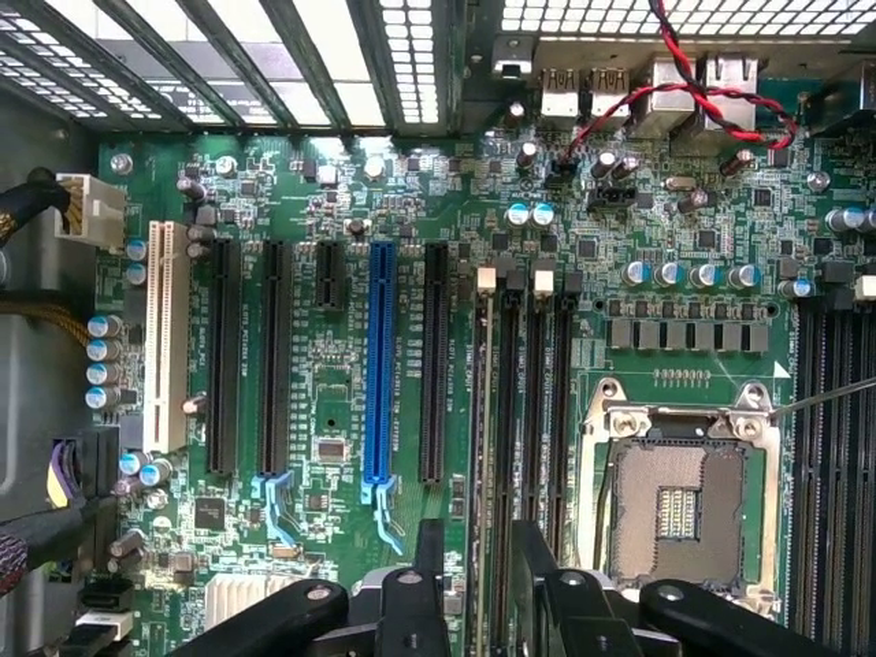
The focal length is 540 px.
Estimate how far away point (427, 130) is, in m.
0.205
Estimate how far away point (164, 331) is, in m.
0.198
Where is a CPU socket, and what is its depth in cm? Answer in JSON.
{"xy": [676, 509], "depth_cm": 20.7}
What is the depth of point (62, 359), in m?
0.204
